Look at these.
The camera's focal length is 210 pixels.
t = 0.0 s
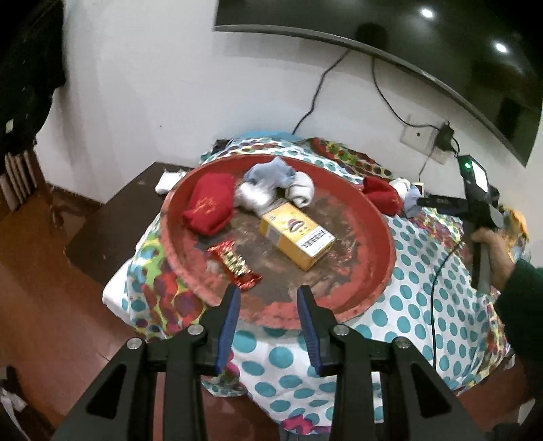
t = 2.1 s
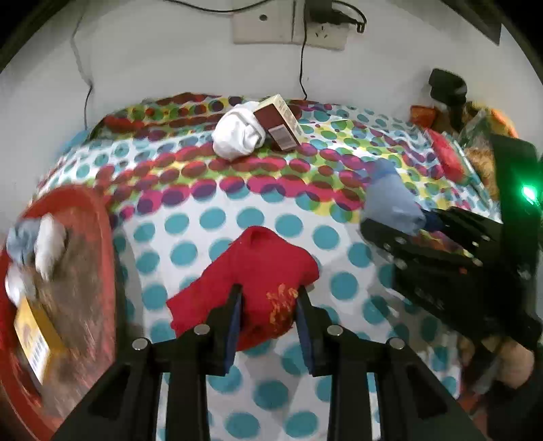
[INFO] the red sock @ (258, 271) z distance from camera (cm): 11.1
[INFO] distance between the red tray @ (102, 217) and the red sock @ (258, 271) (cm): 14.1
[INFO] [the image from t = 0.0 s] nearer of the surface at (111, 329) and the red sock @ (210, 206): red sock @ (210, 206)
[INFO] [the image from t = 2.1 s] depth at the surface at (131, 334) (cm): 12.4
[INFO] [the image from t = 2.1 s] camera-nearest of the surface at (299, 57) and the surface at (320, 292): surface at (320, 292)
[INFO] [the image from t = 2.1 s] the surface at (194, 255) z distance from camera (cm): 16.3
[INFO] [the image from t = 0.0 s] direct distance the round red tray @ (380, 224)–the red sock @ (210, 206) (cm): 24.9
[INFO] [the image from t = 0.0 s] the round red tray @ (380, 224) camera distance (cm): 29.2
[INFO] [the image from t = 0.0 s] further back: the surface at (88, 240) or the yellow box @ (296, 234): surface at (88, 240)
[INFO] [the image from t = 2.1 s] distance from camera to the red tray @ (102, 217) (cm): 13.5
